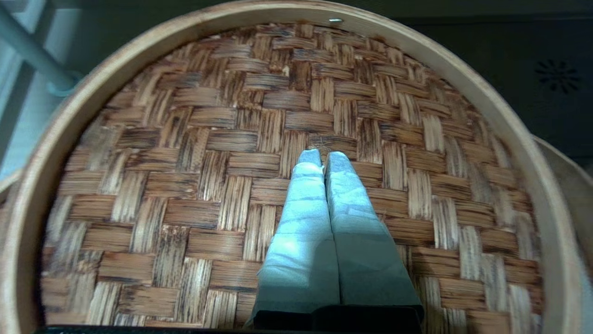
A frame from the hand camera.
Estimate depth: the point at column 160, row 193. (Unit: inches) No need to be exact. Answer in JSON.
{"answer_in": 6}
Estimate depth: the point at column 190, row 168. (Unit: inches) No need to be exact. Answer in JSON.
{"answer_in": 6}
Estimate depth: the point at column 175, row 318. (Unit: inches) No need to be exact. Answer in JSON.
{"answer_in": 5}
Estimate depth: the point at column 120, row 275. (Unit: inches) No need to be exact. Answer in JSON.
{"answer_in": 5}
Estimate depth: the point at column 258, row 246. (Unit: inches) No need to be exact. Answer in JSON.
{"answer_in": 6}
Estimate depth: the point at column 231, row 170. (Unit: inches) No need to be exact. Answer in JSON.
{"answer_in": 6}
